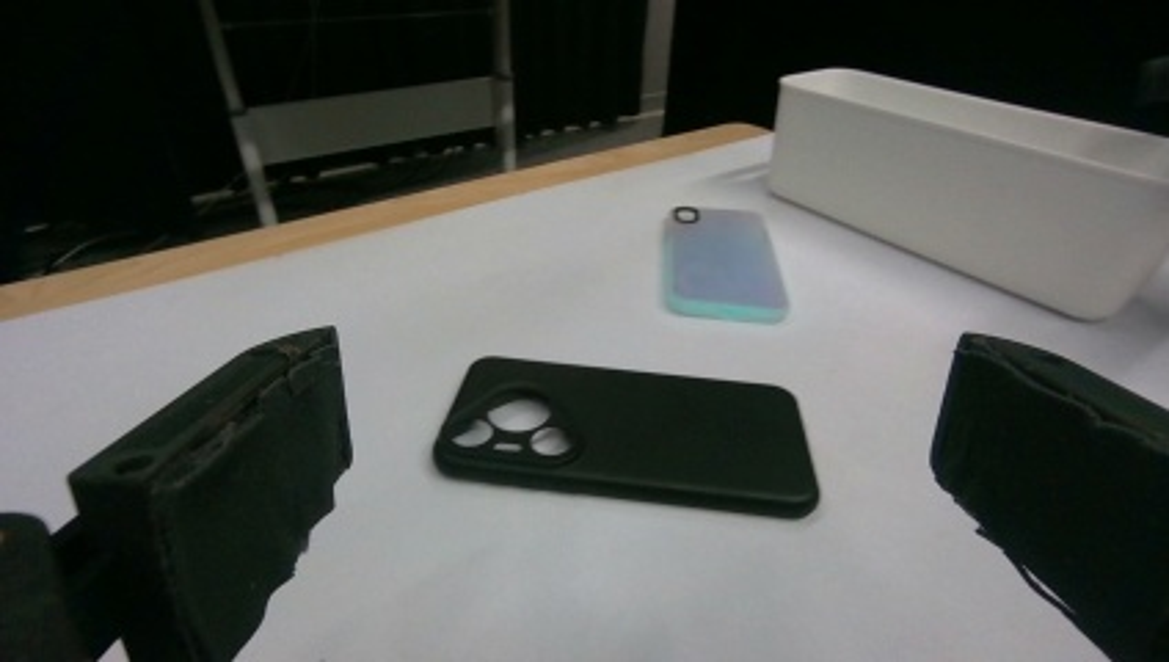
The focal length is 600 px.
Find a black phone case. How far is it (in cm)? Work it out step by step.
Position in the image: (679, 439)
Edges: (449, 412), (808, 455)
Size in pixels = sqrt((808 - 449)**2 + (455 - 412)**2) = 362 px
Actual size ~ 16.1 cm
Depth = focal length * actual size / size in pixels = 600 * 16.1 / 362 = 26.7 cm
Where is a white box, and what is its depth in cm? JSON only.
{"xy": [1015, 191], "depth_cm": 37.6}
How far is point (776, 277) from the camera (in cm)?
39.5
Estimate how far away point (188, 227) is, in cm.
152.4
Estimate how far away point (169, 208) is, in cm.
149.8
